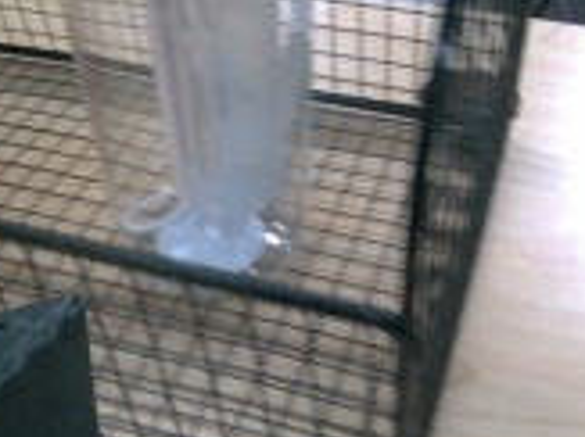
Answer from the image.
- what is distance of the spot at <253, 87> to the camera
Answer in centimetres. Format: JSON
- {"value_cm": 22.5}
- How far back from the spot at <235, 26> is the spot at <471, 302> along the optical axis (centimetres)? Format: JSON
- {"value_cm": 6.9}
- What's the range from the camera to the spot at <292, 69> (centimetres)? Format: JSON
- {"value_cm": 23.1}
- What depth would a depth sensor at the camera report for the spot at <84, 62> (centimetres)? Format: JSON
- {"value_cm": 22.7}
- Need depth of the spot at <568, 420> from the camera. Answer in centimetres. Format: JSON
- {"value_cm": 24.0}
